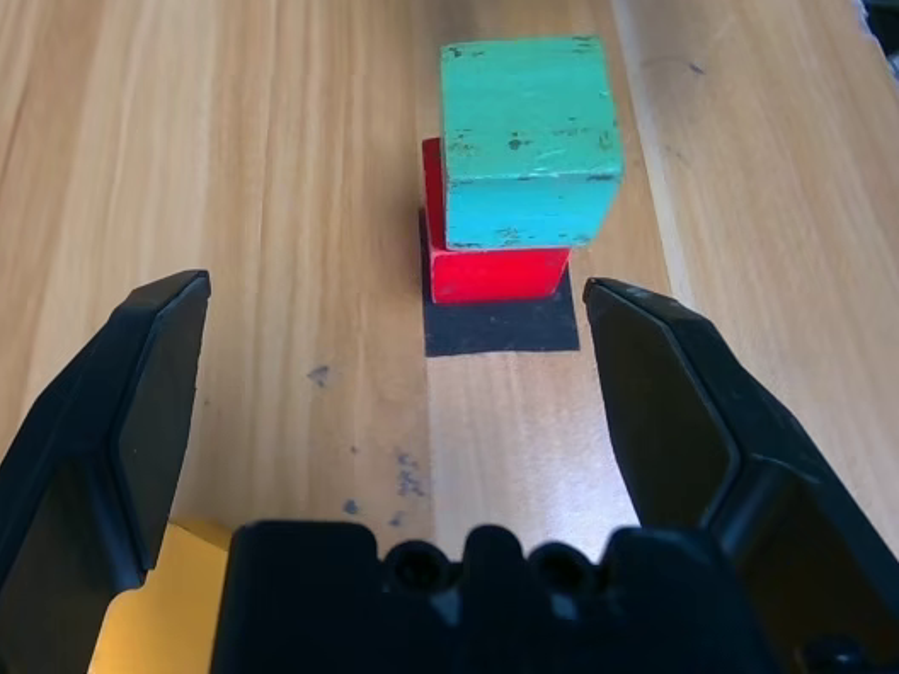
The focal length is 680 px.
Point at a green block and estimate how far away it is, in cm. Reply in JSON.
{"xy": [530, 137], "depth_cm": 16.6}
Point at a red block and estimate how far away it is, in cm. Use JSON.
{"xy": [518, 273], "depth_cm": 21.1}
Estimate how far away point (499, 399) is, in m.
0.220
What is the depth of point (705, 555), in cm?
6.1
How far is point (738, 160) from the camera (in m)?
0.243
